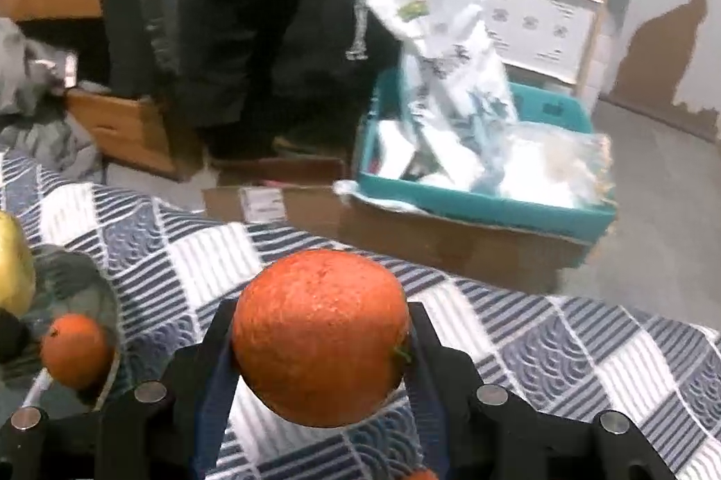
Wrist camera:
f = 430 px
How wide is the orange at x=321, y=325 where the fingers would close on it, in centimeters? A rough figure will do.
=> About 4 centimeters across.
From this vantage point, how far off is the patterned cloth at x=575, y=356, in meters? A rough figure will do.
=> Looks like 0.32 meters.
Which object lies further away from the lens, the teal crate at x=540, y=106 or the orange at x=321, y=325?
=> The teal crate, I'd say.
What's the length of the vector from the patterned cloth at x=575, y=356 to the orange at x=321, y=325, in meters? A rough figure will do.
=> 0.34 meters
